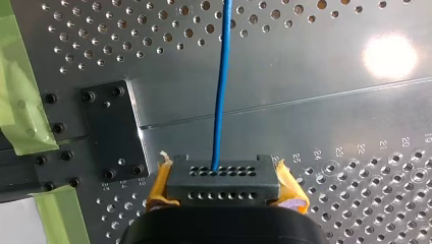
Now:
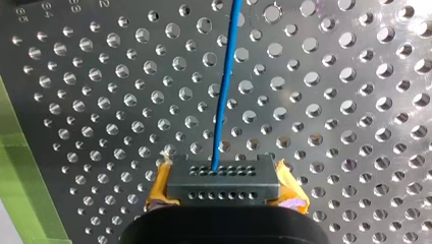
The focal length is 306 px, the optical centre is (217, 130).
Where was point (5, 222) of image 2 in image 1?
out of view
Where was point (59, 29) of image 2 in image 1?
[129, 194]
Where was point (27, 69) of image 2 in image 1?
[103, 217]
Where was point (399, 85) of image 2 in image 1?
[335, 223]
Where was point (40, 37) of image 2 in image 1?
[115, 198]
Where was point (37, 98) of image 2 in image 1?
[107, 235]
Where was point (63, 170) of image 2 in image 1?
out of view
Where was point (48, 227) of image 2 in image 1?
out of view
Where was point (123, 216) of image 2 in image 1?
out of view
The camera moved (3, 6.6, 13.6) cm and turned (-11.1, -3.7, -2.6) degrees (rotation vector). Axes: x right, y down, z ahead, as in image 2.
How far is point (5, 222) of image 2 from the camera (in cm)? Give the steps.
In image 1: out of view, so can't triangulate
Depth ≈ 28.1 cm
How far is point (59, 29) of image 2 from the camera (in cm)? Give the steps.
In image 1: (129, 194)
Lens distortion: small
Corrected for the turn = (129, 194) rotated by (11.1, 3.7, 2.6) degrees = (150, 130)
Parallax in y = 130 - 29 = 101 px
Pixels from centre = 130 - 130 = 0 px
Depth = (focal length * move down - pixels from centre * move ahead) / parallax = (306 * 6.6 - 0 * 13.6) / 101 = (2019.6 - 0) / 101 = 2019.6 / 101 = 20.0 cm
